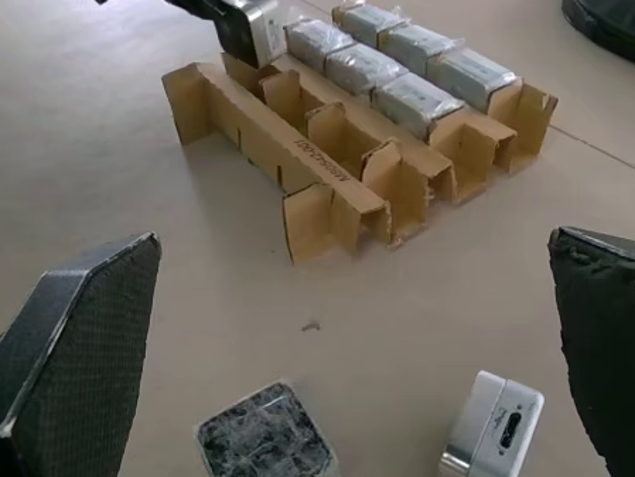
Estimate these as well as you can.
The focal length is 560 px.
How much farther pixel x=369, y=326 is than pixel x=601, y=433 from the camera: 0.175 meters.
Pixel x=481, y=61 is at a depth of 0.323 meters.
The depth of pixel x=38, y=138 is 0.377 meters.
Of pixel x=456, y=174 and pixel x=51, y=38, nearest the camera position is pixel x=456, y=174.
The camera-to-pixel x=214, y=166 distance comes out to 0.349 meters.
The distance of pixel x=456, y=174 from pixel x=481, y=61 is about 0.070 meters.
